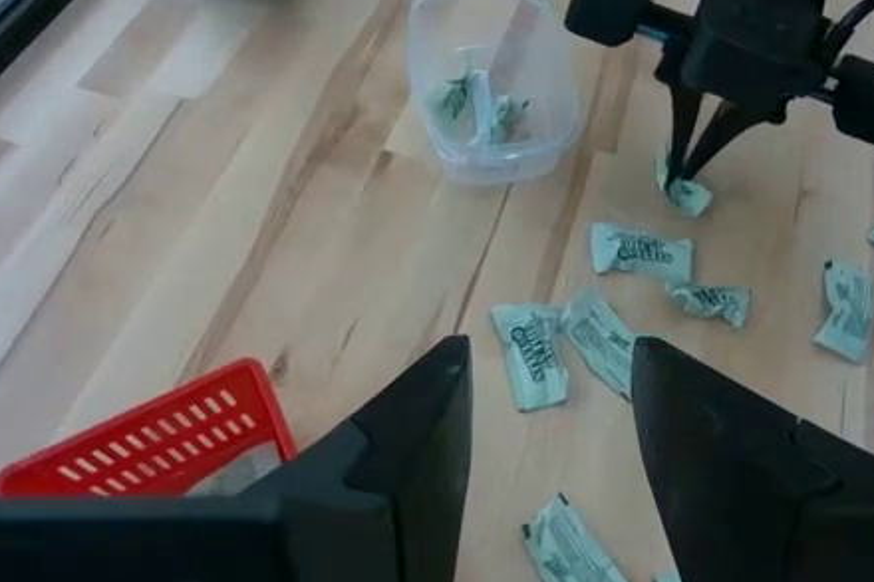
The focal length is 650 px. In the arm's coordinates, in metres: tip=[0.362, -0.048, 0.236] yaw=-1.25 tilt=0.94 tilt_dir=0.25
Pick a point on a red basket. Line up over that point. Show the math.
Red basket: at (165, 443)
Spot straight below the gripper: (475, 562)
Error right in the picture ≈ -0.146 m
Error up in the picture ≈ 0.044 m
Picture right, in the arm's axes = (cos(yaw), sin(yaw)) = (cos(-1.25), sin(-1.25)) = (0.315, -0.949)
Picture up, in the arm's axes = (-sin(yaw), cos(yaw)) = (0.949, 0.315)
Move = error right · picture right + error up · picture up = -0.146 · (0.315, -0.949) + 0.044 · (0.949, 0.315) = (-0.004, 0.152) m
New position = tip + move = (0.362, -0.048) + (-0.004, 0.152) = (0.358, 0.104) m
Distance to move = √((-0.004)² + 0.152²) = 0.152 m
Lined up already (within 0.02 m)? 0.152 ≥ 0.02, so no
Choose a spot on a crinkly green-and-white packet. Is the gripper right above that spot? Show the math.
Crinkly green-and-white packet: at (634, 253)
Spot straight below the gripper: (475, 562)
Error right in the picture ≈ 0.089 m
Error up in the picture ≈ 0.162 m
Picture right, in the arm's axes = (cos(yaw), sin(yaw)) = (cos(-1.25), sin(-1.25)) = (0.315, -0.949)
Picture up, in the arm's axes = (-sin(yaw), cos(yaw)) = (0.949, 0.315)
Move = error right · picture right + error up · picture up = 0.089 · (0.315, -0.949) + 0.162 · (0.949, 0.315) = (0.182, -0.033) m
New position = tip + move = (0.362, -0.048) + (0.182, -0.033) = (0.544, -0.081) m
Distance to move = √(0.182² + (-0.033)²) = 0.185 m
Lined up (within 0.02 m)? 0.185 ≥ 0.02, so no
